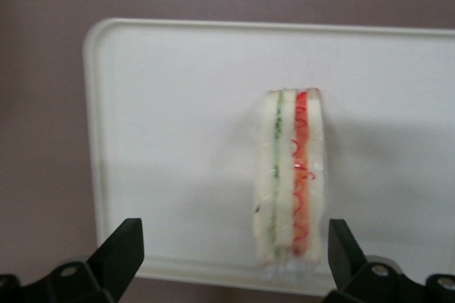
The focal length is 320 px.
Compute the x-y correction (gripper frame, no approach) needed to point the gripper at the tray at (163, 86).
Left by 8.3 cm / up by 6.3 cm.
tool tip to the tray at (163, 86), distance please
About 18.7 cm.
